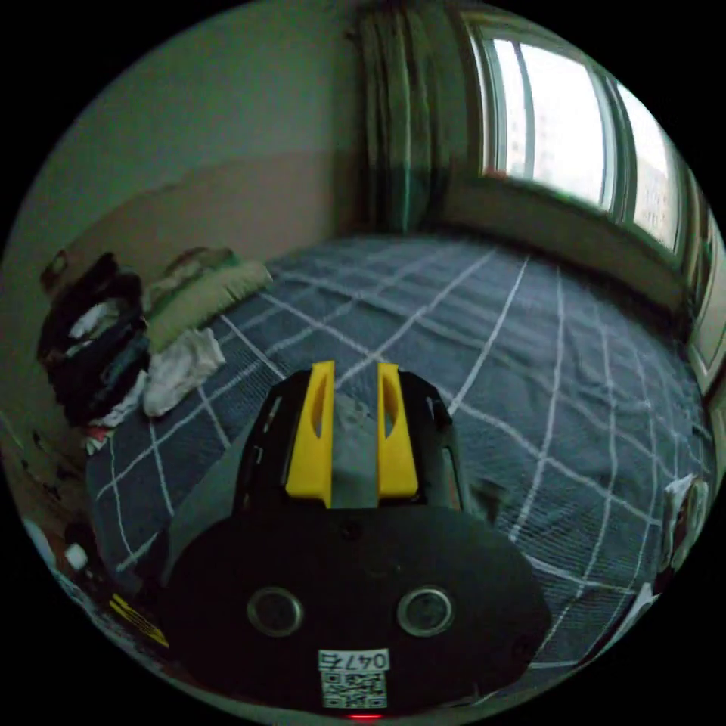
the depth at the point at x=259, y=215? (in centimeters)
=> Somewhere near 103.3 cm.
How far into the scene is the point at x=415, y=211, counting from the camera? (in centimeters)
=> That's 134.6 cm.
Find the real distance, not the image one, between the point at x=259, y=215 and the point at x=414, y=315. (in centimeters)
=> My estimate is 120.1 cm.
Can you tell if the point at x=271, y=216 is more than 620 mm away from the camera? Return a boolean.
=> True
